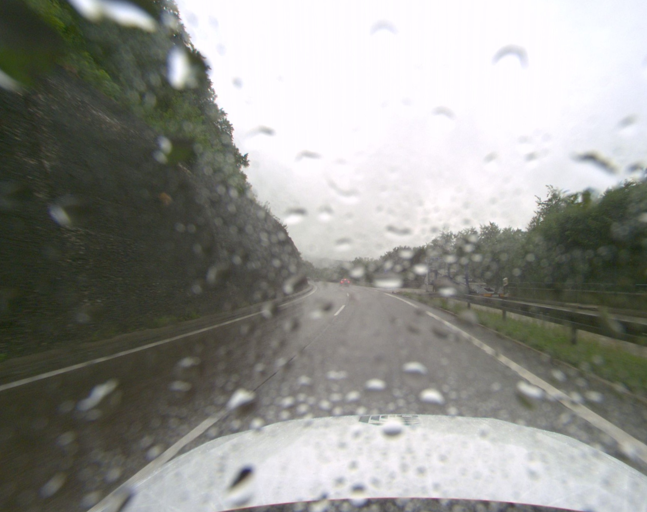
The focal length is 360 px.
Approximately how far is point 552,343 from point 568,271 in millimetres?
27060

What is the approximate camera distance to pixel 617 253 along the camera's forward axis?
70.8 ft

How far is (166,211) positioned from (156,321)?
5.27m

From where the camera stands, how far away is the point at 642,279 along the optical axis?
1995 centimetres

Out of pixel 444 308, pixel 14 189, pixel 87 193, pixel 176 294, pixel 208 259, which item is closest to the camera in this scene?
pixel 14 189

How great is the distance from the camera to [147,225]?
1431cm

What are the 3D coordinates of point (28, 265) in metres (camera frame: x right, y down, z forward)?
(-6.38, 0.27, 9.31)

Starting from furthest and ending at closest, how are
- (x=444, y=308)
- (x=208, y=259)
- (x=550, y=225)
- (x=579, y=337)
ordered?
(x=550, y=225) → (x=208, y=259) → (x=444, y=308) → (x=579, y=337)

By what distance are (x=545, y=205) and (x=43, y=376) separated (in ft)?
159

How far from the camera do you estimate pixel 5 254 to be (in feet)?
29.3

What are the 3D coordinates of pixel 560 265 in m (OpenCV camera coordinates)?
(19.81, 0.76, 27.26)

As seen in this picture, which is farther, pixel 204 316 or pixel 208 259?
pixel 208 259

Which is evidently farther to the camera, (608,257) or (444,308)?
(608,257)

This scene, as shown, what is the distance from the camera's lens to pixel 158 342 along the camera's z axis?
34.8 feet

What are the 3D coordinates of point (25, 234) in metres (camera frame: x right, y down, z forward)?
(-6.58, -0.43, 9.56)

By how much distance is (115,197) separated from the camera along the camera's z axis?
13326 mm

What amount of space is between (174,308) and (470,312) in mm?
10765

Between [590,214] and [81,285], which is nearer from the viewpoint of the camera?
[81,285]

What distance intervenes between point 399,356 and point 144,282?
957 cm

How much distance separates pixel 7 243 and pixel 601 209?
27.3 m

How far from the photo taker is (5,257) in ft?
29.3

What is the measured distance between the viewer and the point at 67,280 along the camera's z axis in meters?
10.2

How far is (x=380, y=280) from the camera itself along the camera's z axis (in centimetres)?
5880
